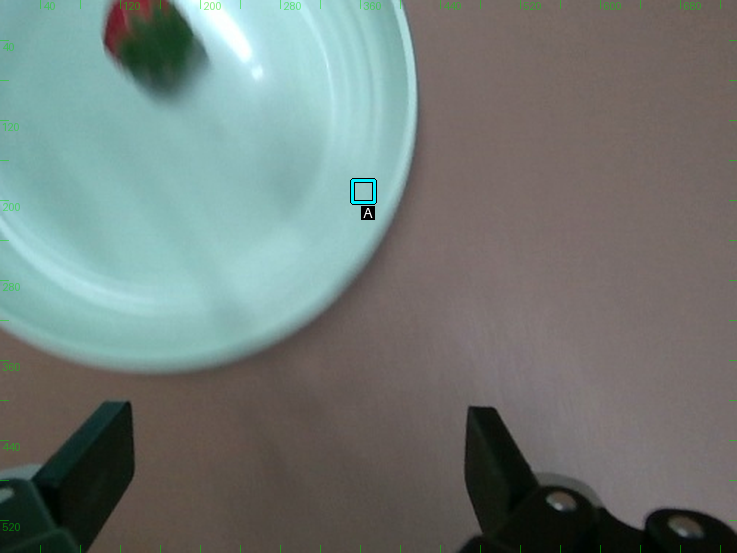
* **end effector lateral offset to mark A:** 0.8in to the right
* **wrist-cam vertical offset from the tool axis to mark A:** 2.9in up
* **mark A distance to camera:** 8.6in
